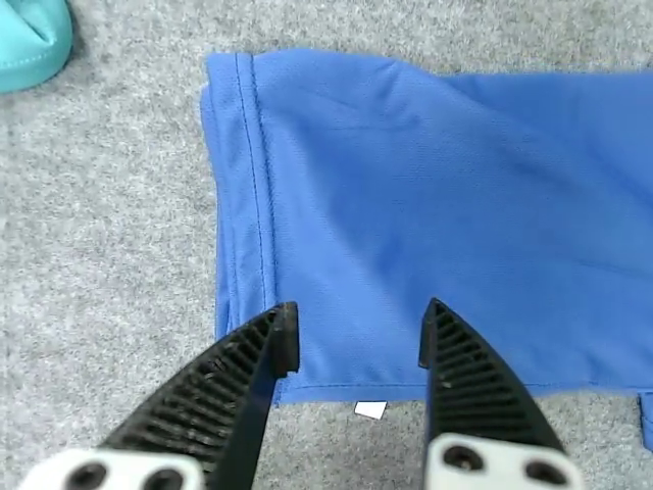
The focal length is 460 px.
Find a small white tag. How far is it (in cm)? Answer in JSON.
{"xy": [370, 410], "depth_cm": 22.3}
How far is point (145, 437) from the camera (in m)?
0.08
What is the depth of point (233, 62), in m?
0.20
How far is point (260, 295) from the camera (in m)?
0.21
